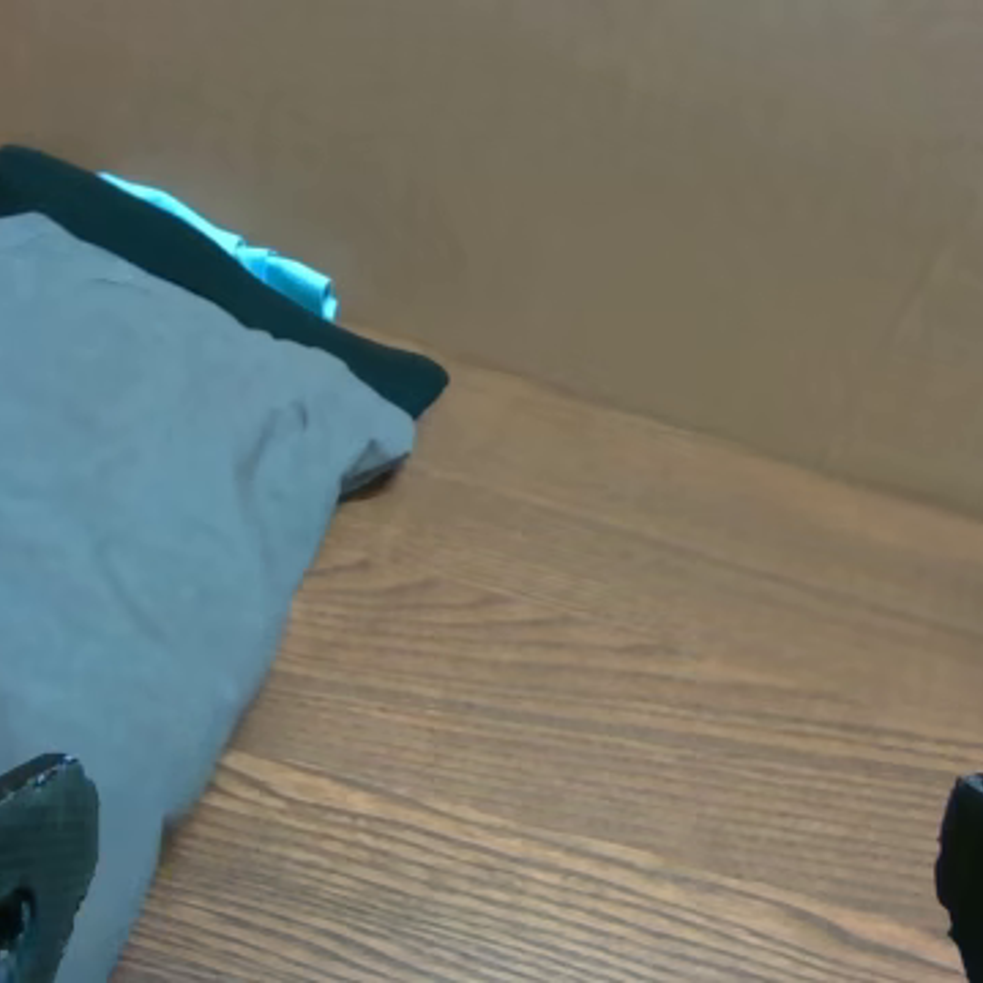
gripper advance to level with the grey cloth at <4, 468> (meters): 0.20
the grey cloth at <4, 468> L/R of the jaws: left
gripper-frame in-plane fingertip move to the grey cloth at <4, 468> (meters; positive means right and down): [-0.18, 0.05]
